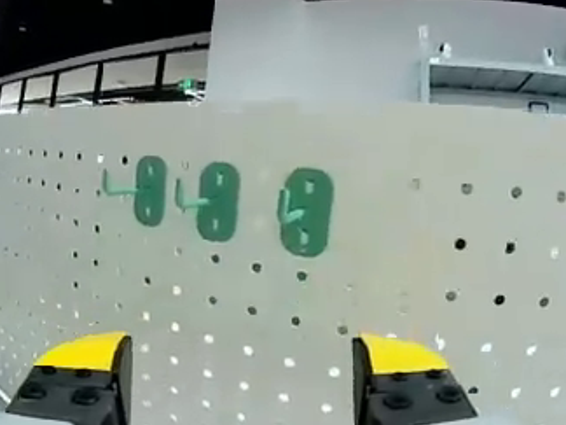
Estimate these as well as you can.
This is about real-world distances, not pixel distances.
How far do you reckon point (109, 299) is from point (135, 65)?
~426 cm
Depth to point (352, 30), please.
~257 cm
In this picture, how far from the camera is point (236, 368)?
~21 cm
